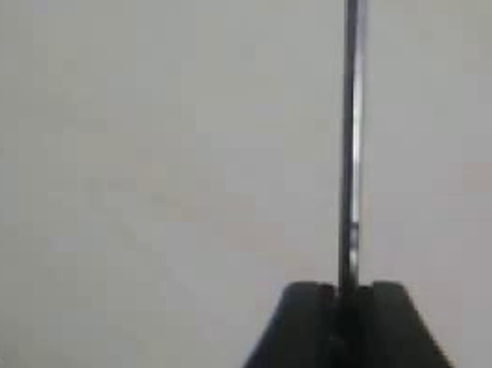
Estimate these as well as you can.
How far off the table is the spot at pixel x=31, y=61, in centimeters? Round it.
0 cm.
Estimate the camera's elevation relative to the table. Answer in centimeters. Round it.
23 cm.
